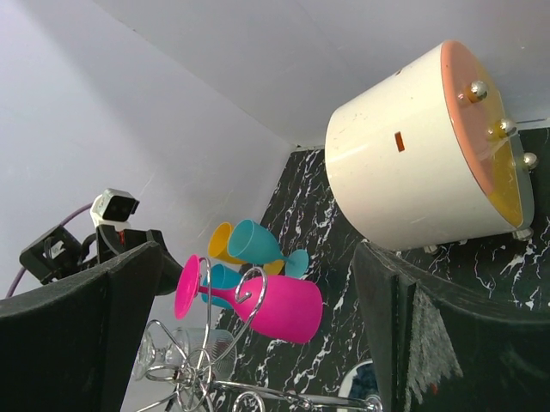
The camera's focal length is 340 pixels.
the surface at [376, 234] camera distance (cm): 45.0
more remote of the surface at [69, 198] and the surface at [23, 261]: surface at [69, 198]
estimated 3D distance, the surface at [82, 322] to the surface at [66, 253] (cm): 45.0
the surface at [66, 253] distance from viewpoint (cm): 46.2
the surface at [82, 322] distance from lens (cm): 8.4
